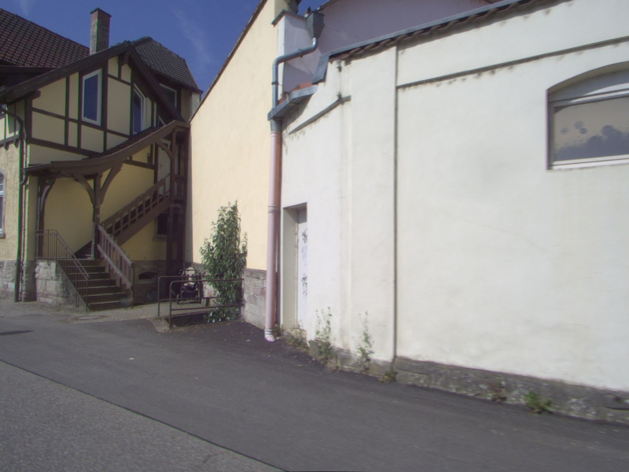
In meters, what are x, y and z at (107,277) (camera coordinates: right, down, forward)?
(-6.10, 1.18, 11.41)

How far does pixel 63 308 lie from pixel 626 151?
11.6m

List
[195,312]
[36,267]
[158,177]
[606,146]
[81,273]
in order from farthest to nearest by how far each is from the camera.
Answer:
[158,177] → [36,267] → [81,273] → [195,312] → [606,146]

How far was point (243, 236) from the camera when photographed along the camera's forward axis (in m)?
8.64

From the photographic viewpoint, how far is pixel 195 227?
13.4 m

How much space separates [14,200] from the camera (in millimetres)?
12012

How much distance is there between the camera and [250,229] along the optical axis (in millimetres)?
8223

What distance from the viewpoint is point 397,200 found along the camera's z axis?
4560 millimetres

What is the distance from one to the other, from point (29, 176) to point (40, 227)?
1.45 m

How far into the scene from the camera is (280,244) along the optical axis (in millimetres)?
6677

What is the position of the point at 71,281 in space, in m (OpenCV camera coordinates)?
(-6.45, 1.16, 10.31)

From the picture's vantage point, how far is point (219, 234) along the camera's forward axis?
927 centimetres

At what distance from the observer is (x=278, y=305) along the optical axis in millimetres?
6706

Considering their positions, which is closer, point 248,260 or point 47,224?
point 248,260

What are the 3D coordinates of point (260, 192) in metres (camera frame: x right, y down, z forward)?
(-1.10, -0.84, 7.76)

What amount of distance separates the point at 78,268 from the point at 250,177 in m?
5.97

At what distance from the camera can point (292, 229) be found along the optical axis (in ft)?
22.0

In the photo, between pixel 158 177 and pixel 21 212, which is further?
pixel 158 177

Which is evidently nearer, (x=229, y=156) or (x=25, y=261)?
(x=229, y=156)

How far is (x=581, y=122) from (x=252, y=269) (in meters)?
5.90

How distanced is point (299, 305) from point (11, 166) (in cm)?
1124

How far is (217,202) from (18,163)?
21.6 feet

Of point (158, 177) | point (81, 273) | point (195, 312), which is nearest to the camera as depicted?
point (195, 312)
